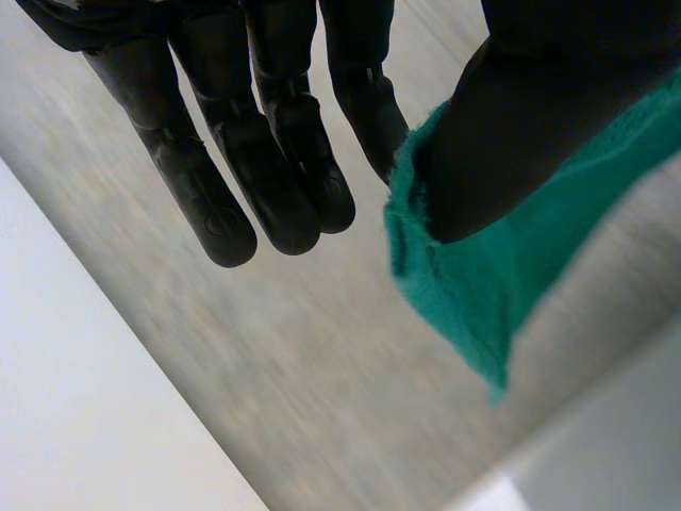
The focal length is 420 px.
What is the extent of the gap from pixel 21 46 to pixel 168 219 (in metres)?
0.331

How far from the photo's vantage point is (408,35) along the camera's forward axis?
0.556m

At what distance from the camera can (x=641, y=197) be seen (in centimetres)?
53.4

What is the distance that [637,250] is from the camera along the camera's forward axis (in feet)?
1.741

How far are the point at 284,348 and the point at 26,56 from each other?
546 mm

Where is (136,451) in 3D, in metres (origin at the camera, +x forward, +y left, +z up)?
(0.485, 0.240, -0.226)

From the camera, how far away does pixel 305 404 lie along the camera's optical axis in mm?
534

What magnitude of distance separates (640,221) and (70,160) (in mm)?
763

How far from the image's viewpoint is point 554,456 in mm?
468

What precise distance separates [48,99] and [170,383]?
1.411 feet

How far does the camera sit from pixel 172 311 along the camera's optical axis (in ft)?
1.800

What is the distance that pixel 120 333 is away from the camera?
547 mm

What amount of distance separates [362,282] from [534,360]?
240 mm

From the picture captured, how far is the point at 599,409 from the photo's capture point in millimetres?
484

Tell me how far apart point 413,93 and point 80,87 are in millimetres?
460

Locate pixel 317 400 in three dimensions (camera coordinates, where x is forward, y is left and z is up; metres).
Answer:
(0.533, 0.031, -0.181)

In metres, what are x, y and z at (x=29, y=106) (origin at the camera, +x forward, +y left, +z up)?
(0.579, 0.437, 0.213)

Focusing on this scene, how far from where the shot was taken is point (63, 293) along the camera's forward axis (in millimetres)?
538
